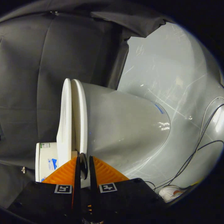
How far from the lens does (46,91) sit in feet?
1.846

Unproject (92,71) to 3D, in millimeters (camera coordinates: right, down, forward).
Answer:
(-120, -327, 647)

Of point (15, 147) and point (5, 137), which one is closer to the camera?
point (5, 137)

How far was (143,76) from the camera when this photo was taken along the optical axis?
22.27 inches

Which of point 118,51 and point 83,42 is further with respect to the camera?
point 118,51

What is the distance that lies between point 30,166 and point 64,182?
4.608ft

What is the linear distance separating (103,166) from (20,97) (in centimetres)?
73.5

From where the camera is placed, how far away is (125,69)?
711 millimetres

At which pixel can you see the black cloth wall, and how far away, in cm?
(22, 93), 47.3 cm

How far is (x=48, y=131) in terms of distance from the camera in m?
0.718

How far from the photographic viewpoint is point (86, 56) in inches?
22.49

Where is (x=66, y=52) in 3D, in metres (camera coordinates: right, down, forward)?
(-0.249, -0.441, 0.493)

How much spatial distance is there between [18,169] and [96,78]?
5.095ft

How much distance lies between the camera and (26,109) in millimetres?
538

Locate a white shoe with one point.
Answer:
(169, 192)

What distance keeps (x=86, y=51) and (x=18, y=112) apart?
713 mm

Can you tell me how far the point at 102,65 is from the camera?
2.157 ft

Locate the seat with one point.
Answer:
[80,114]

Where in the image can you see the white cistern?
[45, 160]

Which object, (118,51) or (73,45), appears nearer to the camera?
(73,45)

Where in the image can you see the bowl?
[128, 130]

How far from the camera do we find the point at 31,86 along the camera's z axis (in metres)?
0.490
